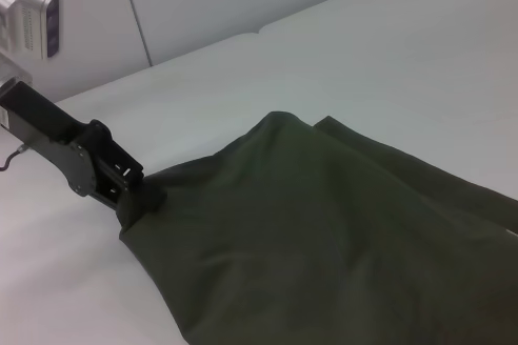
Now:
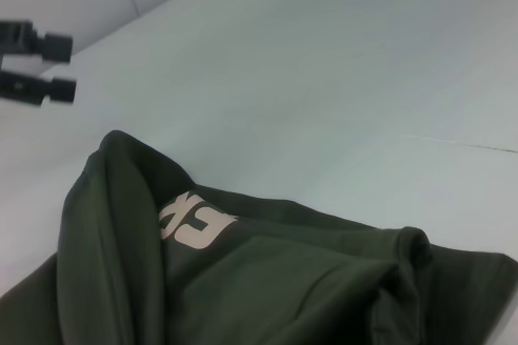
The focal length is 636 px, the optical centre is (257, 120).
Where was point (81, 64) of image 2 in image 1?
[303, 25]
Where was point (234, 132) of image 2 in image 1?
[464, 145]
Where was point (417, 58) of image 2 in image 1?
out of view
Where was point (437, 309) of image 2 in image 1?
out of view
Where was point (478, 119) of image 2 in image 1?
out of view
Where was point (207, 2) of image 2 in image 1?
out of view
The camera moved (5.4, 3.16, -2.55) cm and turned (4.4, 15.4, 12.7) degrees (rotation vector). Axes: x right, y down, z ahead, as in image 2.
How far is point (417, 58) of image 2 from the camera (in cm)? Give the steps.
Match in image 1: out of view, so can't triangulate
Depth by eye ≈ 63.1 cm
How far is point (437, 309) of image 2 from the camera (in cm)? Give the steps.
Match in image 1: out of view, so can't triangulate
Depth by eye ≈ 33.5 cm
